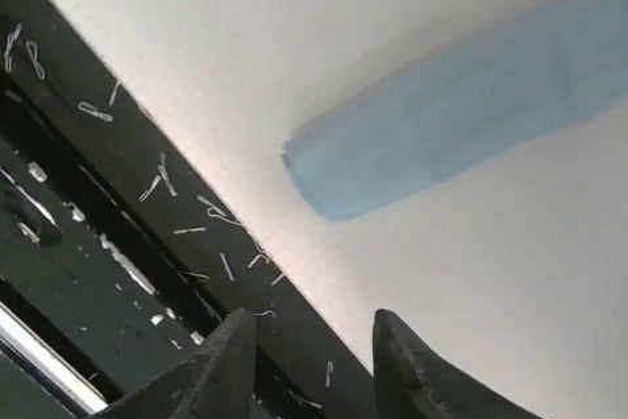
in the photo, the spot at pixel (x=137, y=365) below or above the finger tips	Below.
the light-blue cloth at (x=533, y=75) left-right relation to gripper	Right.
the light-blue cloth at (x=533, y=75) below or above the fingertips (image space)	Above.
